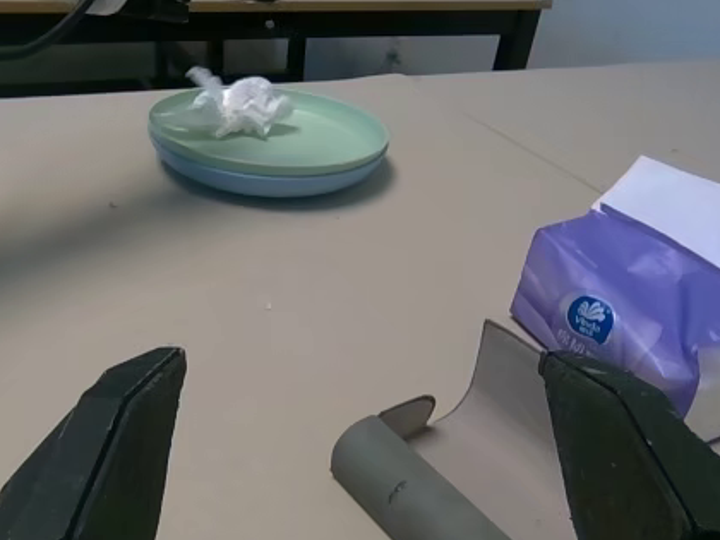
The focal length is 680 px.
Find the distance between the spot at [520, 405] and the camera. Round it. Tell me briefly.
It's about 29 cm away.
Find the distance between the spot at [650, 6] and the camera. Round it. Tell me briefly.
It's about 166 cm away.
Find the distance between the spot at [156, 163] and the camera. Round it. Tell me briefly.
It's about 51 cm away.
